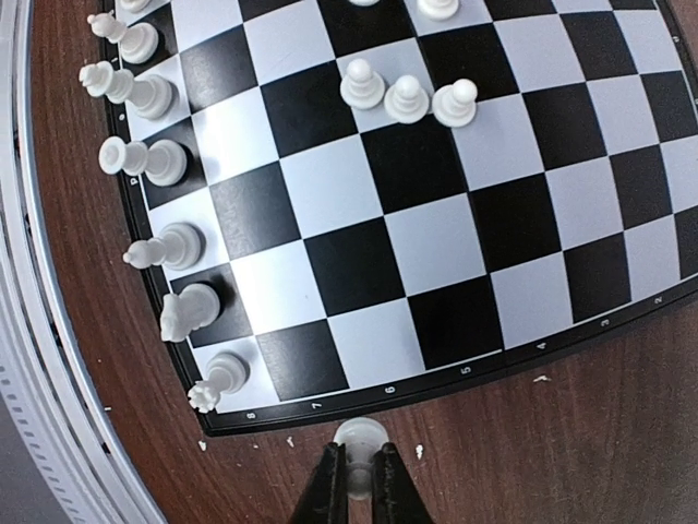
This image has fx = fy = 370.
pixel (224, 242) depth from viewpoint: 14.1 cm
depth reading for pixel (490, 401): 15.7 cm
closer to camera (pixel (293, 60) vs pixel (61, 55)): pixel (293, 60)
